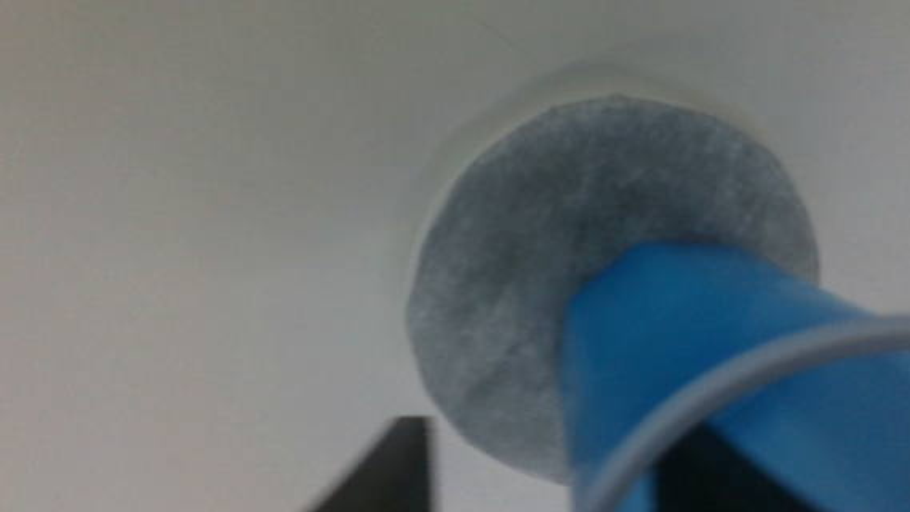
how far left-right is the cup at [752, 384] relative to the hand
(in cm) right: 4.8
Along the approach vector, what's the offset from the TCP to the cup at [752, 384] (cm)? 4.0
